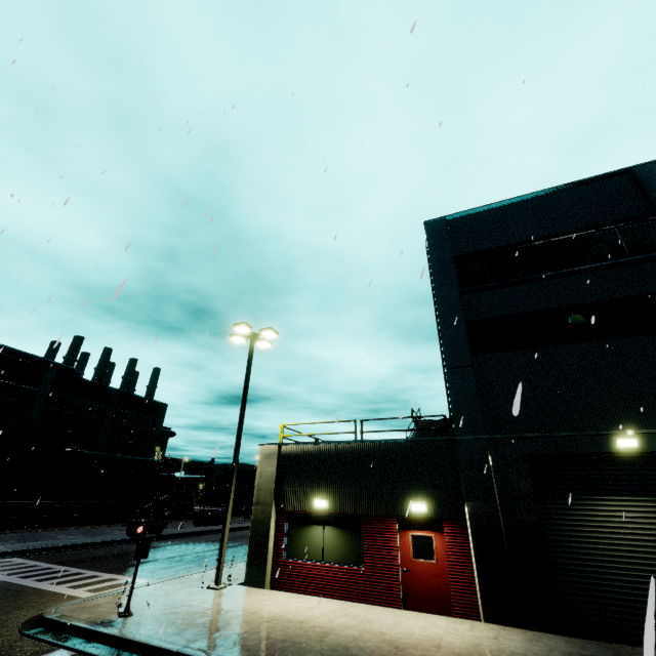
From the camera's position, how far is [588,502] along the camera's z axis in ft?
31.8

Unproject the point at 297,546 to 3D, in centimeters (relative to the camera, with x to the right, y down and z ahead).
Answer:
(-112, 808, 1212)

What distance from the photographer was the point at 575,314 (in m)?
11.7

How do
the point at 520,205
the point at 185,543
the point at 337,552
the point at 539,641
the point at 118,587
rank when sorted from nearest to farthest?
the point at 539,641
the point at 337,552
the point at 118,587
the point at 520,205
the point at 185,543

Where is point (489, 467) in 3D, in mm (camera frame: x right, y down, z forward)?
(5195, 4502, 10555)

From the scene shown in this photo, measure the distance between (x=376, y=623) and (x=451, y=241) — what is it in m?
14.1

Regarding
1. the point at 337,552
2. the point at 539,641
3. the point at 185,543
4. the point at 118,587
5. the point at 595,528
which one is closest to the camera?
the point at 539,641

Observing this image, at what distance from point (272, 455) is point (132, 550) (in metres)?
14.0

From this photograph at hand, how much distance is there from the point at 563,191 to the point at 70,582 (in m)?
25.5

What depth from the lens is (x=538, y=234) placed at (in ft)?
44.4

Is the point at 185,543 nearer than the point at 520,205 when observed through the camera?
No

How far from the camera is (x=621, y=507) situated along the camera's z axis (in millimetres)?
9367

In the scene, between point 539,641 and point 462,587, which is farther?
point 462,587

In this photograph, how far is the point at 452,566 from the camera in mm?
10023

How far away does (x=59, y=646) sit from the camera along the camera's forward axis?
297 inches

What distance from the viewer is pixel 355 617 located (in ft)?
30.1

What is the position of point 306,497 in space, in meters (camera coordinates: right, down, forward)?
(-0.81, 6.53, 12.63)

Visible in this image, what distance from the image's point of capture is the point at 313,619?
351 inches

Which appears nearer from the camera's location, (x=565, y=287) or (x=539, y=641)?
(x=539, y=641)

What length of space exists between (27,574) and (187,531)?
15973mm

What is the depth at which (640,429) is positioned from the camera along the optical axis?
968 cm

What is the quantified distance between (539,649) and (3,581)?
59.9ft

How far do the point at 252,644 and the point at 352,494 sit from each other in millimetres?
5435
